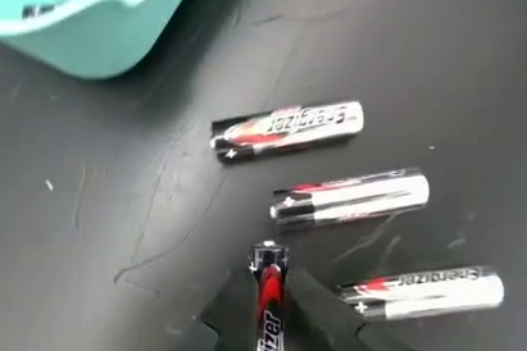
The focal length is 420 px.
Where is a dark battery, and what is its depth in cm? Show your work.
Location: (291, 128)
Endpoints: (210, 143), (363, 115)
Span in pixels = sqrt((363 - 210)^2 + (143 - 115)^2) = 156 px
Physical span: about 5.3 cm
Distance from the camera = focal length * physical span / span in pixels = 420 * 5.3 / 156 = 14.3 cm
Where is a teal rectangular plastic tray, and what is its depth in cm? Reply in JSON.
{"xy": [94, 35], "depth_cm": 12.1}
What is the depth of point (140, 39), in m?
0.136
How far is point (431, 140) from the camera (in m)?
0.149
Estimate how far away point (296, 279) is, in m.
0.095
